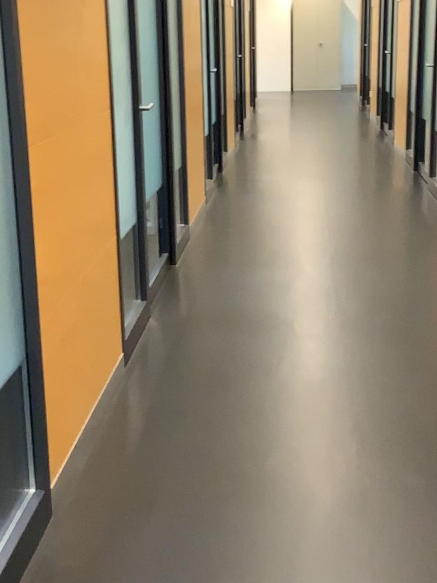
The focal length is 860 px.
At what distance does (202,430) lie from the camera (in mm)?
3049

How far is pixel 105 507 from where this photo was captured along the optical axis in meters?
2.60

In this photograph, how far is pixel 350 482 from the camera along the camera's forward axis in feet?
8.80

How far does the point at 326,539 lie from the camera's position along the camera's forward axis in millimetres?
2410

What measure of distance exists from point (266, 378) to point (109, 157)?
1.08 m

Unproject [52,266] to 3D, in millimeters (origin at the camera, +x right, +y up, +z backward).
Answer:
(-482, 76, -2492)

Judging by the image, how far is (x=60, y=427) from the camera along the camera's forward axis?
2625 mm

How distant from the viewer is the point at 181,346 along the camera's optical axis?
12.7ft

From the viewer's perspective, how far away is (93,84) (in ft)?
9.31

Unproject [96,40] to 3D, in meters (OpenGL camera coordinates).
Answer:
(-0.41, 0.85, -2.85)

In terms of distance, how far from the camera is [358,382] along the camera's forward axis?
11.2ft

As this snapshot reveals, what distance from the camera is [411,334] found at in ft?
12.7

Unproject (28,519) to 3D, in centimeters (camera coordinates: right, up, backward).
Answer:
(-51, -61, -238)
